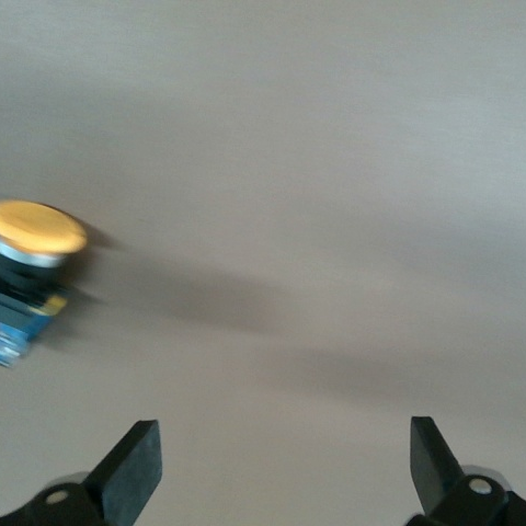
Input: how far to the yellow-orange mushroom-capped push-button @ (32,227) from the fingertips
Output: 15.2 cm.
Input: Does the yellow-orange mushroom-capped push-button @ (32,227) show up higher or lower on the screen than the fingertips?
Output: Higher.
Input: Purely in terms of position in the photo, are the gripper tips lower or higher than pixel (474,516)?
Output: Higher.
